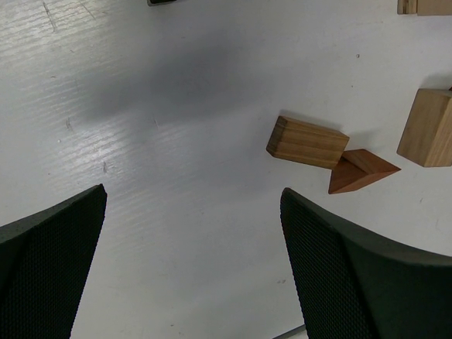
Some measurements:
Tell the distance of the fingers tips to the brown wooden block at column 425, row 145. [m]
0.213
